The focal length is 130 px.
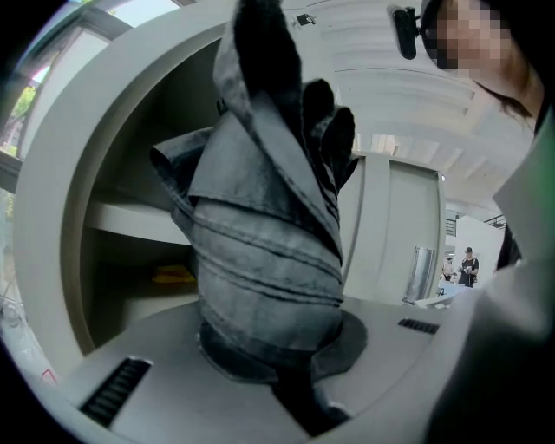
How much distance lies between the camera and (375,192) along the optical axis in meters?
0.186

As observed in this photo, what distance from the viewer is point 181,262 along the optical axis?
1.303 feet

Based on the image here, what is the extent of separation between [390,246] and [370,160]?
0.506 feet

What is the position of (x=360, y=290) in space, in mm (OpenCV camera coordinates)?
(127, 105, 168)

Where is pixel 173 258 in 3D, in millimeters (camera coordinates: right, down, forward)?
(-357, 128, 373)

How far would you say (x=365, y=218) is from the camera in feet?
0.613

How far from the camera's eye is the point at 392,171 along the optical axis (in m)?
0.190

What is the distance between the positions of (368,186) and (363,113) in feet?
5.372

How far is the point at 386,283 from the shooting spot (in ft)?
0.515

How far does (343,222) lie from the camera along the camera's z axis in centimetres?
20.9

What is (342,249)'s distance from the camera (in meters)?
0.198

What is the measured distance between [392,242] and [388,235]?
1.3 cm

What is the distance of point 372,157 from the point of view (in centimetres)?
19.6

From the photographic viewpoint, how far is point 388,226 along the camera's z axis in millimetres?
176

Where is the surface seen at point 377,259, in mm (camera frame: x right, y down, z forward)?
(152, 58, 167)

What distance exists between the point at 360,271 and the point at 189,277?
46.0 cm
